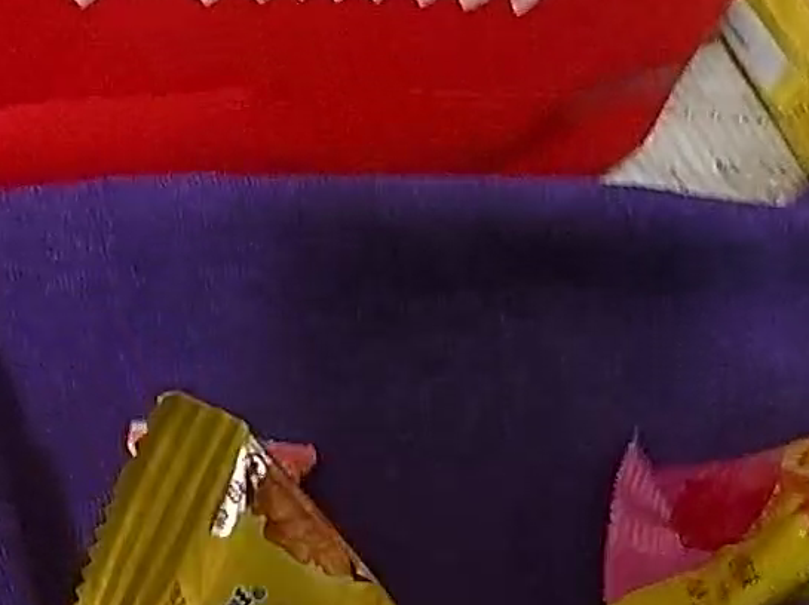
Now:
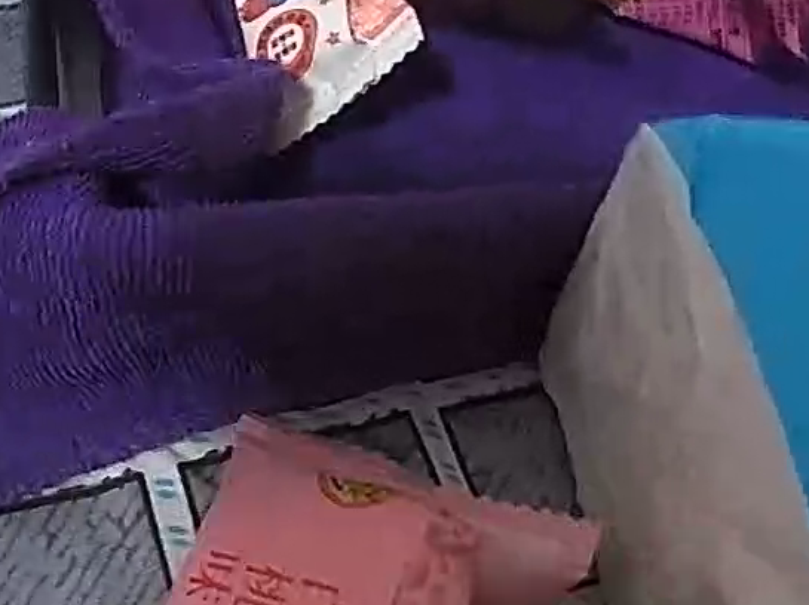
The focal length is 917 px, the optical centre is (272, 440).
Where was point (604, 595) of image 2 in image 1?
out of view
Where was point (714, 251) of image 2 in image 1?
out of view
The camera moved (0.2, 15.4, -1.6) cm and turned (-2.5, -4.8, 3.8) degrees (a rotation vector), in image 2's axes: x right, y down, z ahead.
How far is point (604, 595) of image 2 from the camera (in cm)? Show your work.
Same point in image 1: out of view, so can't triangulate
Depth: about 13.1 cm
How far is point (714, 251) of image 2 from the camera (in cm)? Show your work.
Same point in image 1: out of view, so can't triangulate
Depth: about 9.0 cm
